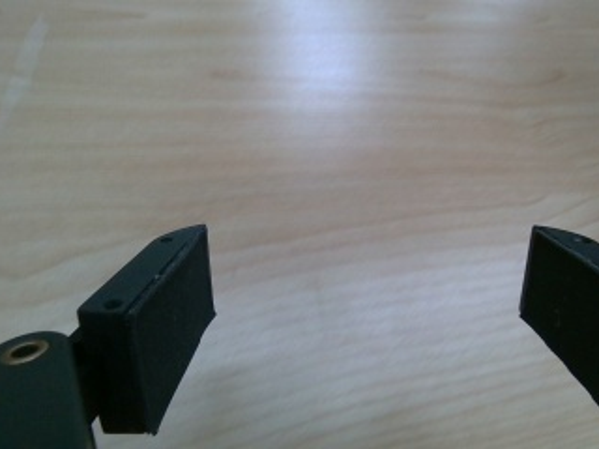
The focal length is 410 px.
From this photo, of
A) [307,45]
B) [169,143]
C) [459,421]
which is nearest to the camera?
[459,421]

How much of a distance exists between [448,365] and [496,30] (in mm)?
233

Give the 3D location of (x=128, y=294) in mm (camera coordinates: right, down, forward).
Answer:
(-29, 12, 71)

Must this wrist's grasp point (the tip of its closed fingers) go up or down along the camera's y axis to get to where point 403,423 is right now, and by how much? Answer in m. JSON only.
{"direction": "down", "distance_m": 0.059}

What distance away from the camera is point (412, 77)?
227 millimetres

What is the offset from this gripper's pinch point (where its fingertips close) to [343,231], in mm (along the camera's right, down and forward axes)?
(0, -5, 57)

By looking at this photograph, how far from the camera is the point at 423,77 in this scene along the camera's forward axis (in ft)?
0.748

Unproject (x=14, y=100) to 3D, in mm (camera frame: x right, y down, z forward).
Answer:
(-128, -56, 192)

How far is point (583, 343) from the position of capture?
0.249 ft

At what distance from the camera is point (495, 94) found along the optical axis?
0.744 feet

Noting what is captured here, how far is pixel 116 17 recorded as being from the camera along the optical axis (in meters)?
0.231

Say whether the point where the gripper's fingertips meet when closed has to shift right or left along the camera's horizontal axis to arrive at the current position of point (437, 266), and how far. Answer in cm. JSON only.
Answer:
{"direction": "right", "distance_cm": 3.8}

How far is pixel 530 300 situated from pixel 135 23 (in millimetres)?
238

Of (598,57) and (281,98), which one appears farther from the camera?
(598,57)

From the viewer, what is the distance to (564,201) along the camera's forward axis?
0.187 m

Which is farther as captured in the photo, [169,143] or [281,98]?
[281,98]

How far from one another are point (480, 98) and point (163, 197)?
0.177 meters

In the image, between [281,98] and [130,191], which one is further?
[281,98]

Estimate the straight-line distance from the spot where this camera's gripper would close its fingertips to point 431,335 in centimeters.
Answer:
5.8

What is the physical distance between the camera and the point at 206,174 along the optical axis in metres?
0.179

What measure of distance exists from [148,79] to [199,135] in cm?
4.6

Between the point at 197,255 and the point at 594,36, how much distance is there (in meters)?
0.327

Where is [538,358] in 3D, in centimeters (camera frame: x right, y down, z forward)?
(9.0, 5.0, 14.6)

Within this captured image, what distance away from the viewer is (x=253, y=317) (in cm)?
14.8

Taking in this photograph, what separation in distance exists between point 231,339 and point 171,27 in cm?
18.0

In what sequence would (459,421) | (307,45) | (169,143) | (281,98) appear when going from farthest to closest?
(307,45) → (281,98) → (169,143) → (459,421)

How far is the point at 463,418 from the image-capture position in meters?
0.134
